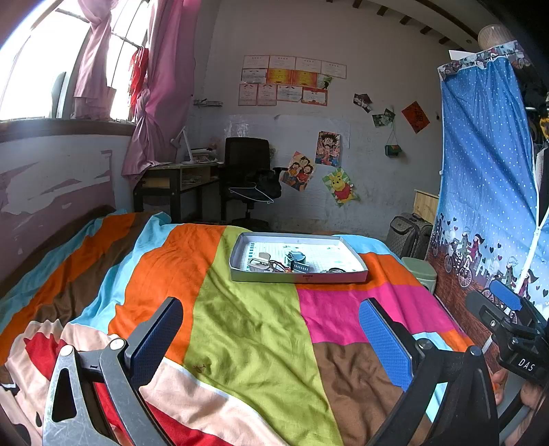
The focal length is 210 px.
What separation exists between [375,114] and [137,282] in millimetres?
2563

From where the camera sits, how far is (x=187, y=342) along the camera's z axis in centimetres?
29.0

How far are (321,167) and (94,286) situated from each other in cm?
219.7

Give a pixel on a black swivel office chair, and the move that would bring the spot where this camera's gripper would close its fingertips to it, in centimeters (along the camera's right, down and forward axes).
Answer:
(248, 175), offset (-19.3, -59.5, 165.4)

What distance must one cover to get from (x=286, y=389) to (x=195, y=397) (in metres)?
0.13

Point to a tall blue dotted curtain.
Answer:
(487, 178)

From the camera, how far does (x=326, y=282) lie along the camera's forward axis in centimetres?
50.2

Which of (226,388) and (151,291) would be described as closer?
(226,388)

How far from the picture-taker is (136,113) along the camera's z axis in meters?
1.03

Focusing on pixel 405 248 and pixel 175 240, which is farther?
pixel 405 248

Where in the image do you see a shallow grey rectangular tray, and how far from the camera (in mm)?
(346, 276), 496 mm

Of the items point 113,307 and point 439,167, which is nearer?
point 113,307

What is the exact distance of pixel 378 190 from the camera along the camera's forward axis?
216.7 cm

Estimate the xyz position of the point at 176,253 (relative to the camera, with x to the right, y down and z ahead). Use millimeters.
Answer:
(-276, 40, 577)

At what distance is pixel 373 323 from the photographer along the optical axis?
91 millimetres

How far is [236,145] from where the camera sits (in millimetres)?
1916

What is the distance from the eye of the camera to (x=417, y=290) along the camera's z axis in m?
0.47

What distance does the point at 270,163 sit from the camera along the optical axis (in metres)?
2.17

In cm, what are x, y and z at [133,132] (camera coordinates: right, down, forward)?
(-88.6, -68.7, 102.6)

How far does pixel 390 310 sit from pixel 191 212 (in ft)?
7.23
